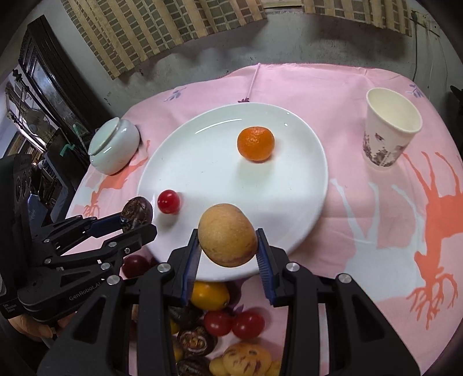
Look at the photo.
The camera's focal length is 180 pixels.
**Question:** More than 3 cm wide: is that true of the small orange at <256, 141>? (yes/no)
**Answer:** Yes.

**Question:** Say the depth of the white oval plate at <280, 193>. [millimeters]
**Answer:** 198 mm.

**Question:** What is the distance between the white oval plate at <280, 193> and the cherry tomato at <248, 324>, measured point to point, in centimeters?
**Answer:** 14.3 cm.

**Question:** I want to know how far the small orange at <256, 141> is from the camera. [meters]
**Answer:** 0.199 m.

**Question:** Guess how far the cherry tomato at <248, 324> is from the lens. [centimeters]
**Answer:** 12.5 cm.

